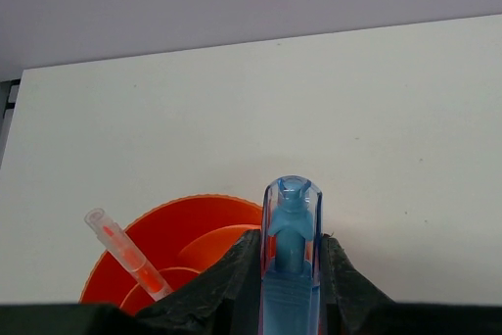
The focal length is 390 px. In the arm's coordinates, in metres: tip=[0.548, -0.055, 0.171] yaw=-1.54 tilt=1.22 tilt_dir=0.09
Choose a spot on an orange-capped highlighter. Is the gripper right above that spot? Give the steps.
Orange-capped highlighter: pixel (108, 231)
Spot straight below the gripper: (291, 244)
Offset right in the image ≈ -0.076 m
Offset up in the image ≈ 0.005 m
Image right, in the arm's axes = (cos(yaw), sin(yaw)) = (cos(-1.54), sin(-1.54)) = (0.031, -1.000)
Image up, in the arm's axes = (-sin(yaw), cos(yaw)) = (1.000, 0.031)
Move = offset right × image right + offset up × image up = -0.076 × (0.031, -1.000) + 0.005 × (1.000, 0.031) = (0.003, 0.076) m
New position = tip + move = (0.548, -0.055) + (0.003, 0.076) = (0.551, 0.021) m
Distance to move = √(0.003² + 0.076²) = 0.076 m
Lined up (within 0.02 m)? 0.076 ≥ 0.02, so no
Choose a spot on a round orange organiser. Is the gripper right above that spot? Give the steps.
Round orange organiser: pixel (184, 236)
Spot straight below the gripper: (291, 244)
Offset right in the image ≈ -0.093 m
Offset up in the image ≈ 0.029 m
Image right, in the arm's axes = (cos(yaw), sin(yaw)) = (cos(-1.54), sin(-1.54)) = (0.031, -1.000)
Image up, in the arm's axes = (-sin(yaw), cos(yaw)) = (1.000, 0.031)
Move = offset right × image right + offset up × image up = -0.093 × (0.031, -1.000) + 0.029 × (1.000, 0.031) = (0.026, 0.094) m
New position = tip + move = (0.548, -0.055) + (0.026, 0.094) = (0.574, 0.039) m
Distance to move = √(0.026² + 0.094²) = 0.098 m
Lined up (within 0.02 m)? 0.098 ≥ 0.02, so no
